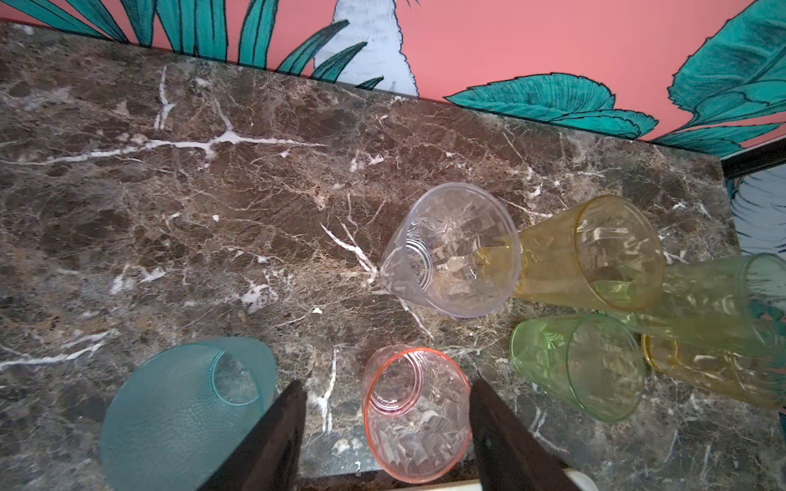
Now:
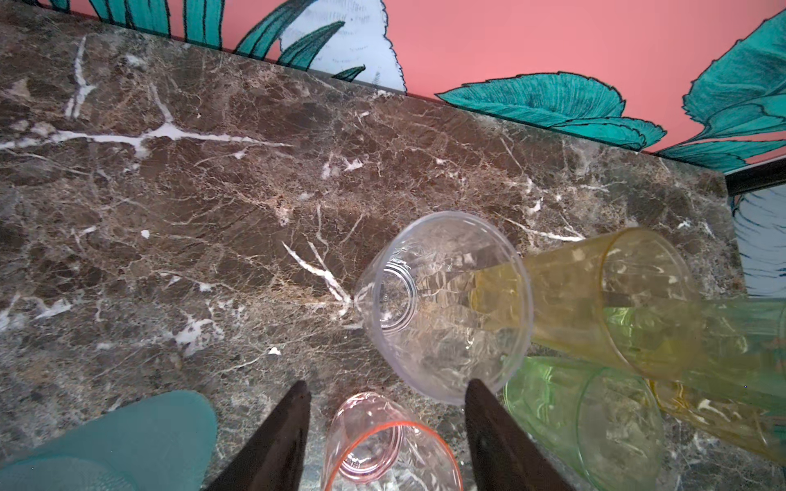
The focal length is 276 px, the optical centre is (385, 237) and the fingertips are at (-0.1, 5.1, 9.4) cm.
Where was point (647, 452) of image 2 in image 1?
[630, 386]
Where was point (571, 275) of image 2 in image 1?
[552, 236]
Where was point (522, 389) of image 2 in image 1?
[525, 346]
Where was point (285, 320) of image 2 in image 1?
[324, 286]
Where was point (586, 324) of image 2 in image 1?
[566, 273]
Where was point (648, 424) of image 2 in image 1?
[632, 365]
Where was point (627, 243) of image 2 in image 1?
[598, 208]
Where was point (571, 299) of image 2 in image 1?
[554, 256]
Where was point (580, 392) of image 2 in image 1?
[570, 336]
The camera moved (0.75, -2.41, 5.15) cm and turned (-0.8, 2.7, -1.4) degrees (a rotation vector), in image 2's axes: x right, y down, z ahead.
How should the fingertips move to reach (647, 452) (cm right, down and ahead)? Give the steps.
Match in image 1: (630, 386)
Lens distortion: small
Corrected for the turn = (630, 386) rotated by (0.8, -2.7, 1.4) degrees = (603, 381)
Disparity in y = 381 − 452 = -71 px
Pixels from centre = 381 − 237 = 144 px
Depth = (focal length × move down − pixels from centre × move ahead) ÷ disparity = (276 × (-2.41) − 144 × 5.15) ÷ (-71) = (-665.16 − 741.6) ÷ (-71) = -1406.76 ÷ (-71) = 19.8 cm
Right of the camera ≈ 18.8 cm
Down from the camera ≈ 14.4 cm
Offset = (right, down, depth) − fingertips = (18.8, 14.4, 19.8) − (-0.1, 5.1, 9.4) = (18.9, 9.3, 10.4) cm
Would closing now pinch that exact spot? no
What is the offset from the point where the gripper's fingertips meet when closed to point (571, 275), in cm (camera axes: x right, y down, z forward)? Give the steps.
Match in image 1: (552, 236)
Lens distortion: small
Corrected for the turn = (552, 236) rotated by (0.8, -2.7, 1.4) degrees = (535, 236)
Disparity in y = 236 − 275 = -39 px
Pixels from centre = 236 − 237 = -1 px
Depth = (focal length × move down − pixels from centre × move ahead) ÷ disparity = (276 × (-2.41) − (-1) × 5.15) ÷ (-39) = (-665.16 − (-5.15)) ÷ (-39) = -660.01 ÷ (-39) = 16.9 cm
Right of the camera = (x − centre x) × depth ÷ focal length = (571 − 385) × 16.9 ÷ 276 = 11.4 cm
Down from the camera = (y − centre y) × depth ÷ focal length = (275 − 237) × 16.9 ÷ 276 = 2.3 cm
Offset = (right, down, depth) − fingertips = (11.4, 2.3, 16.9) − (-0.1, 5.1, 9.4) = (11.5, -2.8, 7.5) cm
Would closing now pinch that exact spot? no
